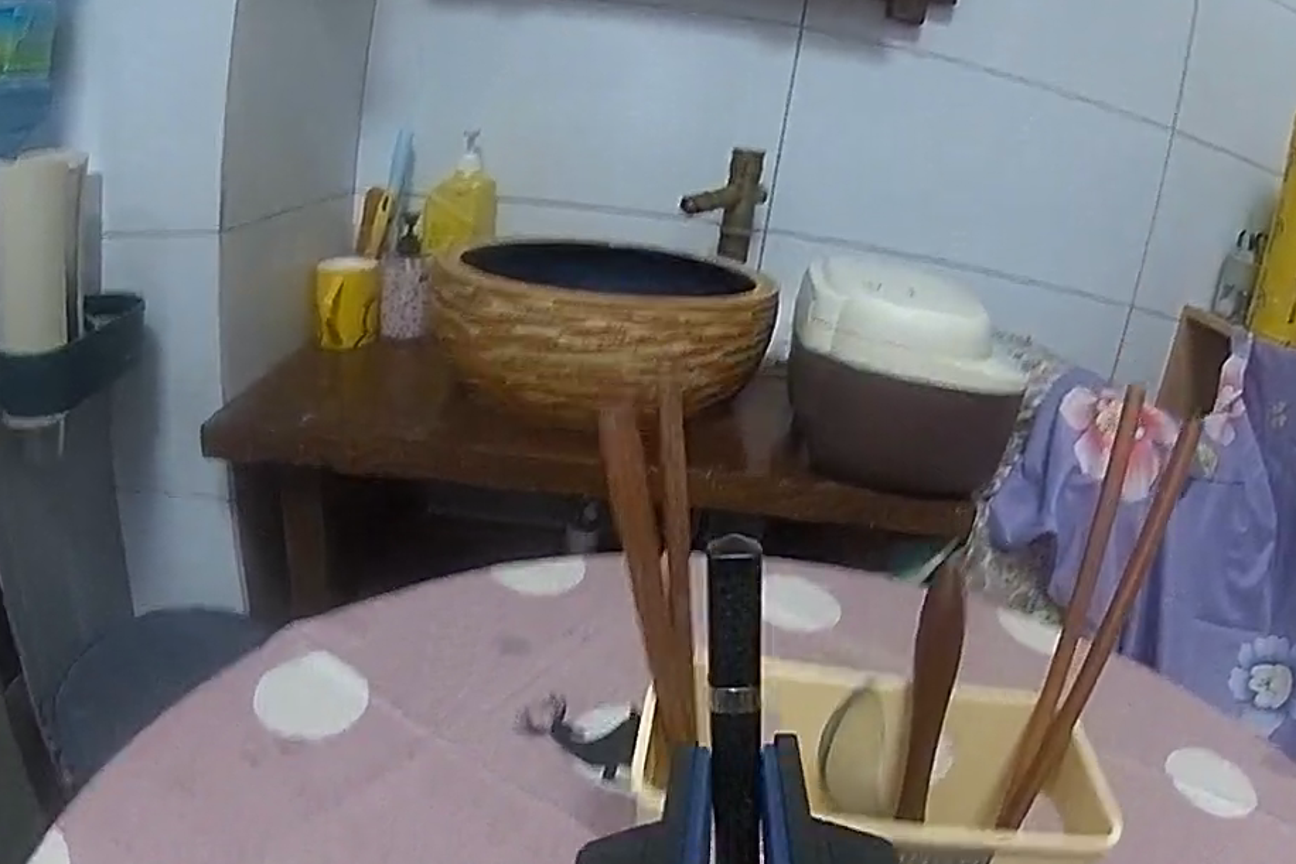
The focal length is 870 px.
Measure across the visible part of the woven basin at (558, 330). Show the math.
Real size ≈ 35.0 cm
Edge pixels: (433, 323), (766, 346)
Size in pixels = sqrt((766 - 433)^2 + (346 - 323)^2) = 334 px
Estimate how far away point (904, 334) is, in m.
0.753
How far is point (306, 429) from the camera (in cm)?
77.7
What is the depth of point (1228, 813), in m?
0.468
